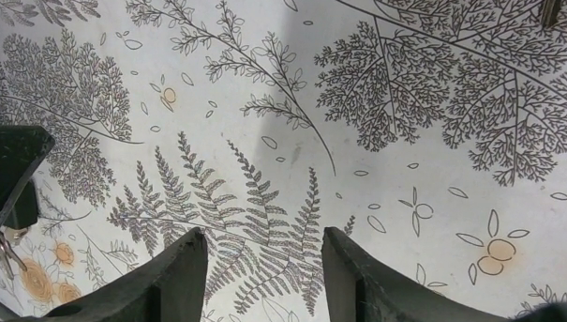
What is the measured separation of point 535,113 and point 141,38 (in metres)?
0.173

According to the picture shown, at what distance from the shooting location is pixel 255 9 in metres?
0.174

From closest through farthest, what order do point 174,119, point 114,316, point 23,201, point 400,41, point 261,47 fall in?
point 114,316 < point 400,41 < point 261,47 < point 174,119 < point 23,201

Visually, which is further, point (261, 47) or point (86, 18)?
point (86, 18)

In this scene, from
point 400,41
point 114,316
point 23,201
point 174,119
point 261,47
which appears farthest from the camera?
point 23,201

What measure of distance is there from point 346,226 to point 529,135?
0.079 m

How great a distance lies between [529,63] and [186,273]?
5.07 inches

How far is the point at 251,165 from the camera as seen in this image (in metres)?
0.195

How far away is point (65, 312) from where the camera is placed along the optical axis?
0.071 metres

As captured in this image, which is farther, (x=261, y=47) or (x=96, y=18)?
(x=96, y=18)

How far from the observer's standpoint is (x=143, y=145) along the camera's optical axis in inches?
8.67

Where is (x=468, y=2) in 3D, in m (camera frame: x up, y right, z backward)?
(0.053, 0.062, -0.142)

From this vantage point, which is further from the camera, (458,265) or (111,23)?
(111,23)

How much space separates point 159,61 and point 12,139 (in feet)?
0.261

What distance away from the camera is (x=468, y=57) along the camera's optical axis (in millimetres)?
146

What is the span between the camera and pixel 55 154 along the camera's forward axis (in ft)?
0.835

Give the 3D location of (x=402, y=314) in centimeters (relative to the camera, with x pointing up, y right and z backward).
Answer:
(-2.7, 2.1, -7.0)

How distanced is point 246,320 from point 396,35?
16.6 cm

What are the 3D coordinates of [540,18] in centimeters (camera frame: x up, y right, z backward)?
(4.5, 8.2, -13.5)

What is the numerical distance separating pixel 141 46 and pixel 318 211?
119 mm

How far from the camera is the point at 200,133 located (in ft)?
0.664

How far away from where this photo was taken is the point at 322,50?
166mm

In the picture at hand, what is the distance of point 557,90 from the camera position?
138 millimetres
